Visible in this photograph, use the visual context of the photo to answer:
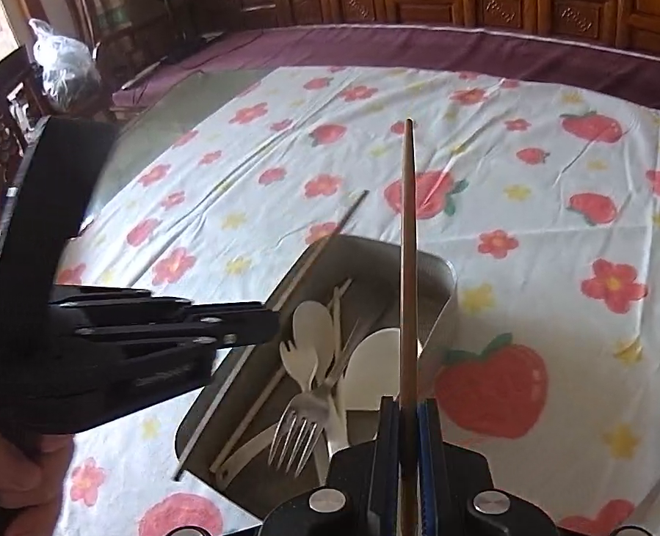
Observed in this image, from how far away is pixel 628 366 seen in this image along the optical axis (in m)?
0.265

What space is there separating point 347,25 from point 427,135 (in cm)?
104.1

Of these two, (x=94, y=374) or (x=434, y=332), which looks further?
(x=434, y=332)

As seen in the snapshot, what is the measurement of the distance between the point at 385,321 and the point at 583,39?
3.585 ft

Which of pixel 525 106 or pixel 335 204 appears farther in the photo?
pixel 525 106

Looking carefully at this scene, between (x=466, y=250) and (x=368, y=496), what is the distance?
32.8 centimetres

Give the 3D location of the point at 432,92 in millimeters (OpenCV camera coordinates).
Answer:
(139, -256, 609)

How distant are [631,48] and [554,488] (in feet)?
3.812

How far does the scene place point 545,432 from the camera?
0.834ft

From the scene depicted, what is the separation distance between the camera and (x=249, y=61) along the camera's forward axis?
1.301m

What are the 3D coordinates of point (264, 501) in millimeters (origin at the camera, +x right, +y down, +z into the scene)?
(-49, 154, 273)

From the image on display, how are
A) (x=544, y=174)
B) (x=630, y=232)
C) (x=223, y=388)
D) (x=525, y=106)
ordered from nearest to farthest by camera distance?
(x=223, y=388), (x=630, y=232), (x=544, y=174), (x=525, y=106)

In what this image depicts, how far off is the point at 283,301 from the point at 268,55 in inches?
46.90

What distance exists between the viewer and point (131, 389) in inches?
5.65

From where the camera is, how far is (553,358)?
28.9 centimetres

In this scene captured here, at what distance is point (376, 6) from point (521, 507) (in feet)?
4.988

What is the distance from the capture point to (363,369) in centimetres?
30.5

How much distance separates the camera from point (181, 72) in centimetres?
140.4

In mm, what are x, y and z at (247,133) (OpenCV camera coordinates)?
(-129, -201, 654)

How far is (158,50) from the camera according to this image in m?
1.625

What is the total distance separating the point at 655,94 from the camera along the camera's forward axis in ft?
2.291

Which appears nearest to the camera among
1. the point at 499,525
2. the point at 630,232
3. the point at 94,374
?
the point at 499,525

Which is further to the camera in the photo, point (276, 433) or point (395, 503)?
point (276, 433)
